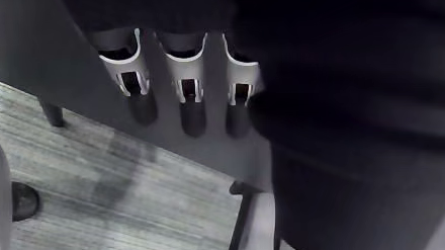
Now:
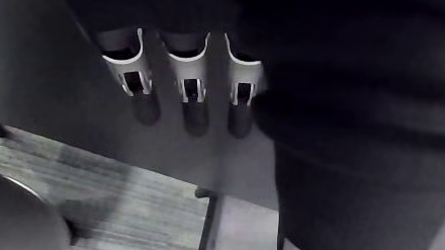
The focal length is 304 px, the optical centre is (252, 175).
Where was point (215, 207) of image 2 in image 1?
[250, 205]
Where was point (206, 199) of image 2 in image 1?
[240, 197]
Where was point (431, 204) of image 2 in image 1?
on the gripper
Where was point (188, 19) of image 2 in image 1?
on the gripper
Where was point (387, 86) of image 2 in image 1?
on the gripper
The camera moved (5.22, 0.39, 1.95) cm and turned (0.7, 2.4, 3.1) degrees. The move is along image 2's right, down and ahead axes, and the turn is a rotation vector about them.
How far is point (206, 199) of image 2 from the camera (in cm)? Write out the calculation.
Match in image 1: (240, 197)
Lens distortion: small
With the camera's turn undone = (240, 197) rotated by (-0.7, -2.4, -3.1) degrees = (229, 202)
Disparity in x = 229 - 206 = 23 px
Pixels from centre = 229 - 252 = -23 px
Depth = (focal length · move right - pixels from centre · move ahead) / disparity = (304 · 5.22 - (-23) · 1.95) / 23 = (1586.88 - (-44.85)) / 23 = 1631.73 / 23 = 70.9 cm
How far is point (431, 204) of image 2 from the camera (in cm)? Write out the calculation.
Match in image 1: it moves with the camera, so can't triangulate
Estimated depth ≈ 5.8 cm
